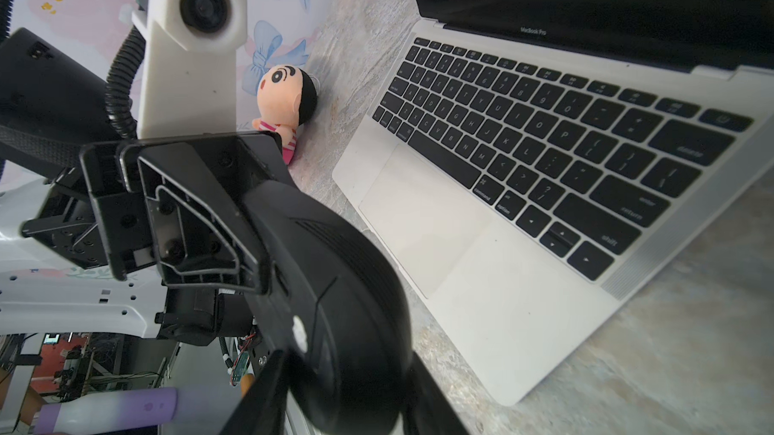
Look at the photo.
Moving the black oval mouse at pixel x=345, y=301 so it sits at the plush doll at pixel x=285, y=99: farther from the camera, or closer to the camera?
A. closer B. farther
B. farther

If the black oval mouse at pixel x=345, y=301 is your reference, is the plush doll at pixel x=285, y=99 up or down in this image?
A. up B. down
A. up

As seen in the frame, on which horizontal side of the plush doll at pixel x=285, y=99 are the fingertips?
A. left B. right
B. right

